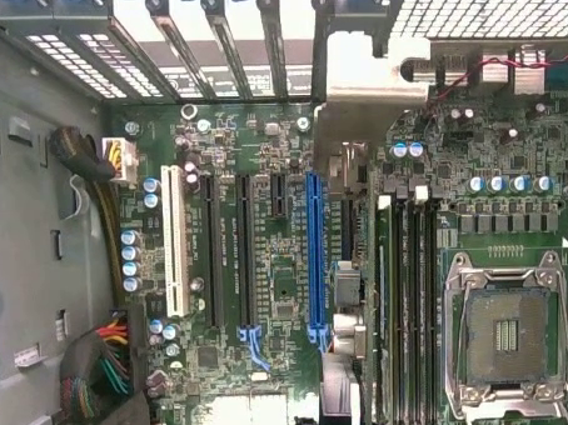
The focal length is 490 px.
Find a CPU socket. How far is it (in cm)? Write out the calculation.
Pixel: (508, 345)
Edges: (505, 268), (511, 408)
Span in the image = sqrt((511 - 505)^2 + (408 - 268)^2) = 140 px
Actual span ≈ 8.5 cm
Distance = focal length * actual span / span in the image = 490 * 8.5 / 140 = 29.8 cm
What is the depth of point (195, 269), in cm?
29.3
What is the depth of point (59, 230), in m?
0.236
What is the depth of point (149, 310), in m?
0.291
